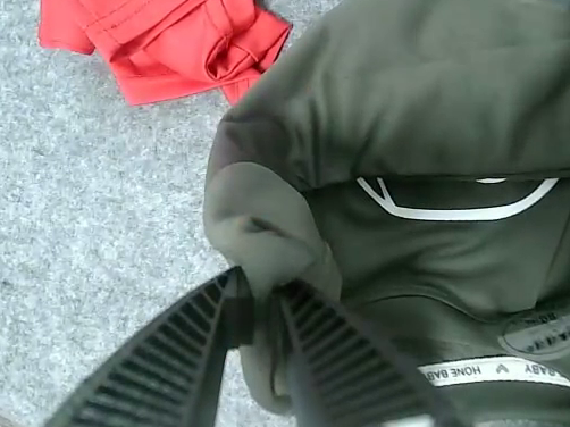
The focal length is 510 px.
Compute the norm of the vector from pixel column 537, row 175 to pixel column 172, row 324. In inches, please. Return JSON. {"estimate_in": 6.2}
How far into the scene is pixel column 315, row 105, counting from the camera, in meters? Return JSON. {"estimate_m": 0.192}
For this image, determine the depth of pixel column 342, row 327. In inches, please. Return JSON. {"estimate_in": 4.1}
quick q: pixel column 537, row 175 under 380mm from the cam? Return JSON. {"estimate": true}
